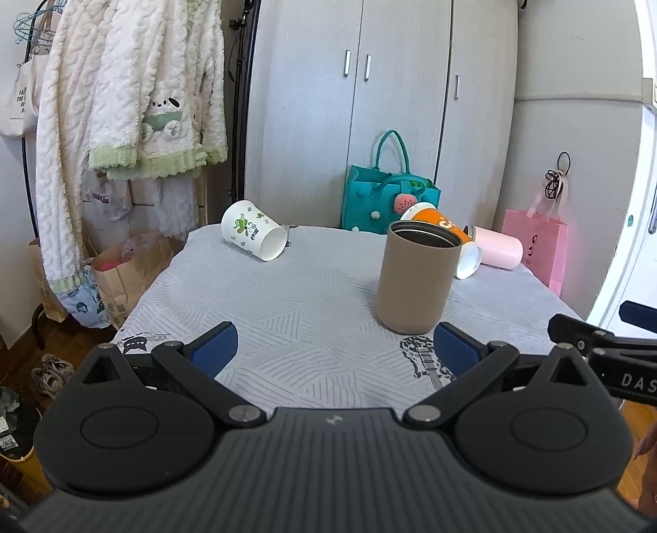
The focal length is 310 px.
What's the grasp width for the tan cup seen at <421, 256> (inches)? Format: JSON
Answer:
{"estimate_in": 2.8}
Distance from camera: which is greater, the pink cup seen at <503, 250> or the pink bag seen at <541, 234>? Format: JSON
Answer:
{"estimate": "pink bag"}
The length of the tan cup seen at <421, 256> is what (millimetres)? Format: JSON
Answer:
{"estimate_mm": 116}
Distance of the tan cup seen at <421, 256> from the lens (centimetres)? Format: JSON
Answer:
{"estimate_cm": 26.2}
